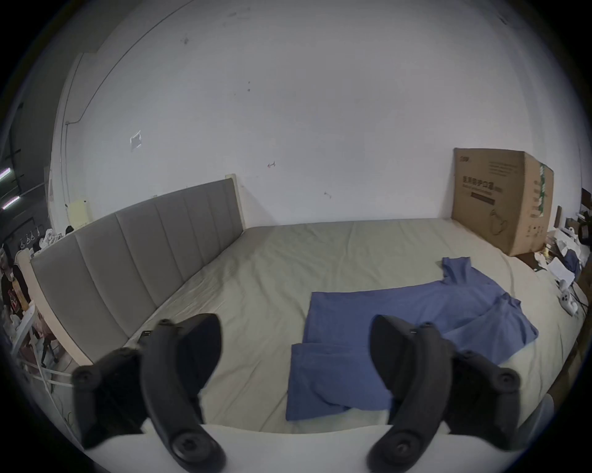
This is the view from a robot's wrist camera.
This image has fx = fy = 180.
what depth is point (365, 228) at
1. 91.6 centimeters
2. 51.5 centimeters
1
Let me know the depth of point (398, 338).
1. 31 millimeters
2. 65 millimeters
2
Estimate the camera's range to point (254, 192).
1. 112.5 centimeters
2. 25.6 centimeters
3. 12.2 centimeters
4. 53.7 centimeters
1
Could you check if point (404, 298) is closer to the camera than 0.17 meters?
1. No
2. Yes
1
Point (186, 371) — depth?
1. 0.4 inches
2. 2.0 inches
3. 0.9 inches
2
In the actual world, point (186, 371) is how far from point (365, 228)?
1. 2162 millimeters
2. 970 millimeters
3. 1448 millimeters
2
